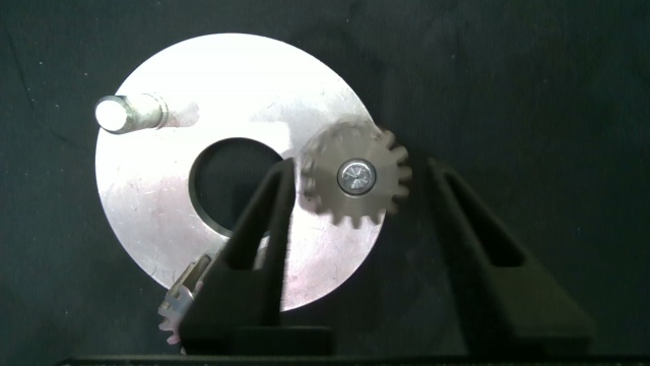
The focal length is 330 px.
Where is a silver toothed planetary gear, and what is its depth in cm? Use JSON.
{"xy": [355, 172], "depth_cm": 11.9}
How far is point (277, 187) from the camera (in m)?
0.11
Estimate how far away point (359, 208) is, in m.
0.12
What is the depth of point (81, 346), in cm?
18.8
